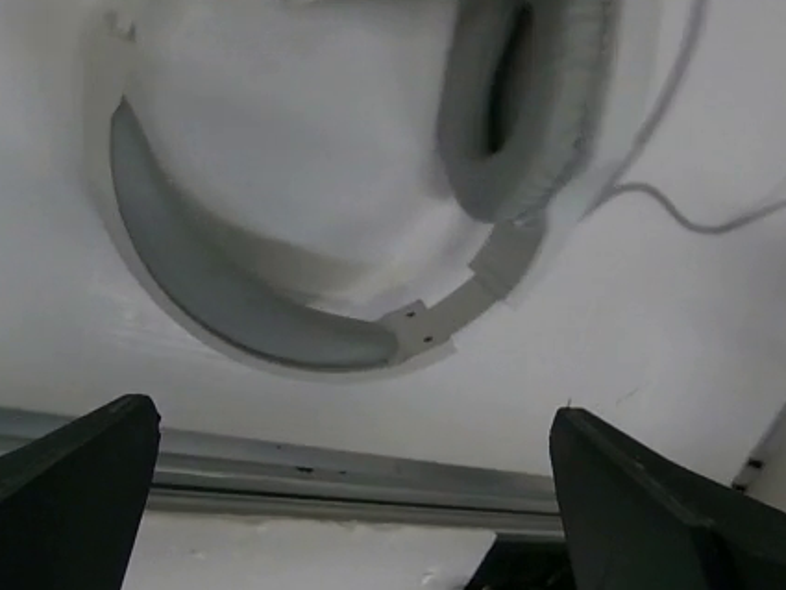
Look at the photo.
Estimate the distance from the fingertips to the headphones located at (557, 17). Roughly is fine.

That's about 172mm.

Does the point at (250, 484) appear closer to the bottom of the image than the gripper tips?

Yes.

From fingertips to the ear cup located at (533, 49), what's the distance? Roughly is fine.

It's 176mm.

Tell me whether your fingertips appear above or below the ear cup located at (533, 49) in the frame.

The fingertips appear below the ear cup located at (533, 49) in the frame.

